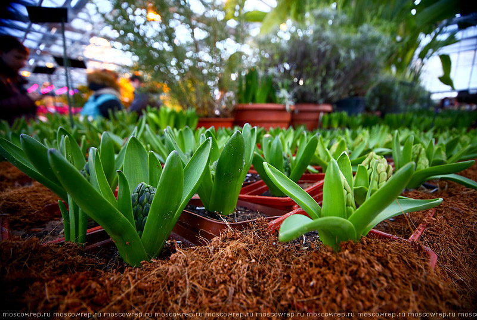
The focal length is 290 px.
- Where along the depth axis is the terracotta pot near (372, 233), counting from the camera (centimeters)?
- 22.3 centimeters.
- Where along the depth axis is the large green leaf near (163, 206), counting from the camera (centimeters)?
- 20.0 centimeters.
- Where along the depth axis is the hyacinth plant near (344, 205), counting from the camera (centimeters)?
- 19.3 centimeters.
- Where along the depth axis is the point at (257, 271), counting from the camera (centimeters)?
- 18.1 centimeters.
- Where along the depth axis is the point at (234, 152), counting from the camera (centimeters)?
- 23.4 centimeters.
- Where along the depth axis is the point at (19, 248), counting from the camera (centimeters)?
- 18.4 centimeters.
